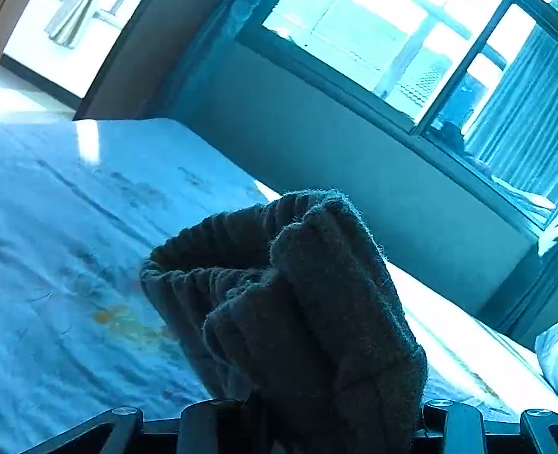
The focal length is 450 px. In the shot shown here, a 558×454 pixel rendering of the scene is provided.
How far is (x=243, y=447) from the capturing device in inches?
3.96

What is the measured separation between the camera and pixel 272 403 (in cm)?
10.6

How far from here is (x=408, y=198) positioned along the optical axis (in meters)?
1.773

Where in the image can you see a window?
(452,14)

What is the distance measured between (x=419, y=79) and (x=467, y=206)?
60.4 centimetres

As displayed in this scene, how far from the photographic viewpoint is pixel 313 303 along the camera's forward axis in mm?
104

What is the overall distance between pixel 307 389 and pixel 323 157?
5.477ft

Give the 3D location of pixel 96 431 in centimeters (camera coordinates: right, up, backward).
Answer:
(-4.1, -4.3, -8.5)

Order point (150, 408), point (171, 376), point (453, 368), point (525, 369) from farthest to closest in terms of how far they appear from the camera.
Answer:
point (525, 369), point (453, 368), point (171, 376), point (150, 408)

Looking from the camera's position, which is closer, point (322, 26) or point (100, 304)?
point (100, 304)

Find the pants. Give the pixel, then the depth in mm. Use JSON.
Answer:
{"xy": [308, 316], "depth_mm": 105}

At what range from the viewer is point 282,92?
1703 mm

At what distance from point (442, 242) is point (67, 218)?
1.645 metres

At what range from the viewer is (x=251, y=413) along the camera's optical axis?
4.04 inches

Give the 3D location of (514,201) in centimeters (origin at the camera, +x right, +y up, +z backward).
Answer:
(111.4, 14.6, -194.3)

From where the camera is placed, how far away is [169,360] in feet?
1.102

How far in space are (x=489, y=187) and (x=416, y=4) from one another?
0.905m

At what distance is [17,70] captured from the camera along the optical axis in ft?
9.817

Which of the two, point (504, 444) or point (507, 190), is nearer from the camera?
point (504, 444)
